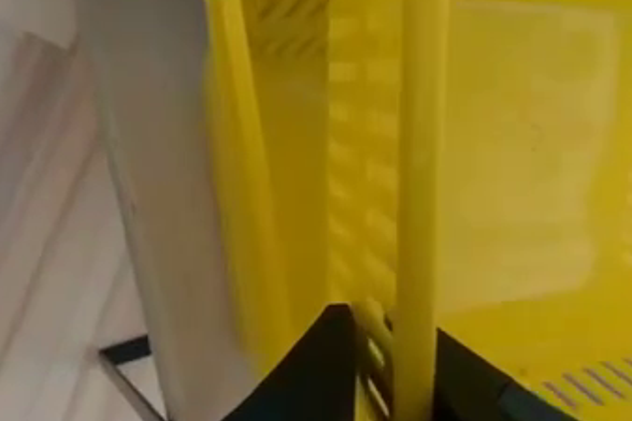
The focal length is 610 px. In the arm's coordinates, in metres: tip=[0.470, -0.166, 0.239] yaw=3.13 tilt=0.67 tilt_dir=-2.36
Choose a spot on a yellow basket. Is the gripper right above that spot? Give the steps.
Yellow basket: pixel (623, 126)
Going straight down, the gripper lands at: (208, 307)
Gap right in the picture ≈ 0.125 m
Gap up in the picture ≈ 0.060 m
Picture right, in the arm's axes = (cos(yaw), sin(yaw)) = (cos(3.13), sin(3.13)) = (-1.000, 0.012)
Picture up, in the arm's axes = (-sin(yaw), cos(yaw)) = (-0.012, -1.000)
Move = gap right × picture right + gap up × picture up = 0.125 × (-1.000, 0.012) + 0.060 × (-0.012, -1.000) = (-0.126, -0.058) m
Target = tip + move = (0.470, -0.166) + (-0.126, -0.058) = (0.344, -0.224) m
Distance to move = √((-0.126)² + (-0.058)²) = 0.139 m
Lined up (within 0.02 m)? 0.139 ≥ 0.02, so no
